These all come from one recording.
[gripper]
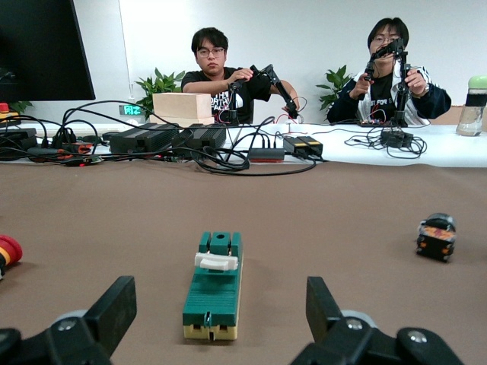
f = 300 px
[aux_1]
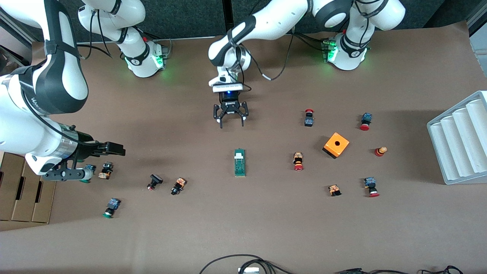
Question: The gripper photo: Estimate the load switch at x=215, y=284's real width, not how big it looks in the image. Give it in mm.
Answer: 44

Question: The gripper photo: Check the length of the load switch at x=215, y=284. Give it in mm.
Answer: 106

